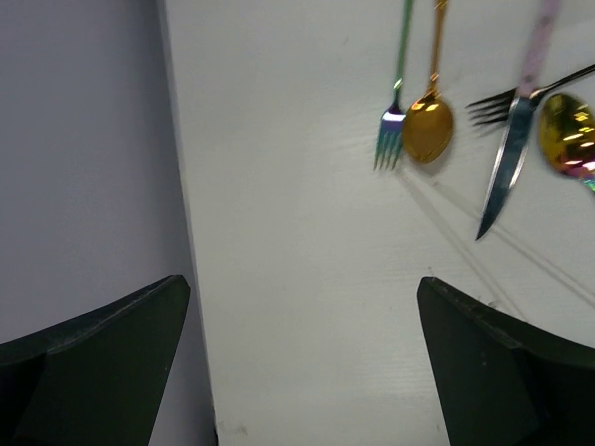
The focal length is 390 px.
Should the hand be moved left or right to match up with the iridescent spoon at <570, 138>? right
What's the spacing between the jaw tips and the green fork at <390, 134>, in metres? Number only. 0.236
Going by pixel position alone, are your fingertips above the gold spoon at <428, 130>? No.
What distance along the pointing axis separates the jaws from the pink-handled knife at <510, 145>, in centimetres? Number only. 17.6
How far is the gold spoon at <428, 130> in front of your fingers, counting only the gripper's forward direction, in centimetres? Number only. 19.1
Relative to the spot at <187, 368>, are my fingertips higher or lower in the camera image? Higher.
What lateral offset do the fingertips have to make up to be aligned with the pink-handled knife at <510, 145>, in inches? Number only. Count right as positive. +6.3
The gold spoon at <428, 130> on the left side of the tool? No.
